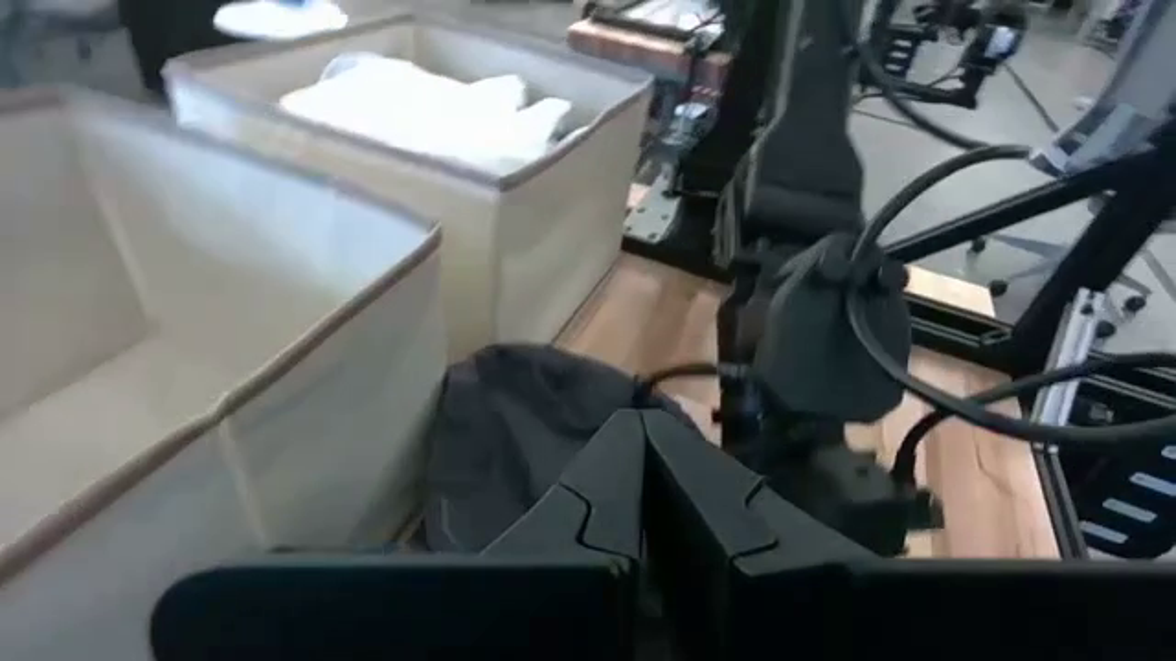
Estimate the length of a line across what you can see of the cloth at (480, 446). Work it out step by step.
Actual size ≈ 14.6 cm
Opposite edges: (425, 502), (573, 354)
Size in pixels = √((573 - 425)² + (502 - 354)²) = 209 px
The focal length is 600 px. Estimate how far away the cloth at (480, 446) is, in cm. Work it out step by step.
Distance = focal length · actual size / size in pixels = 600 · 14.6 / 209 = 41.9 cm
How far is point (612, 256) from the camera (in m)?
0.682
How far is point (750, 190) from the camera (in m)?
0.329
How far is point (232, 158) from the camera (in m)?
0.350
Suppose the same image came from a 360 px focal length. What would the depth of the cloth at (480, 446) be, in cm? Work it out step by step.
Distance = focal length · actual size / size in pixels = 360 · 14.6 / 209 = 25.1 cm
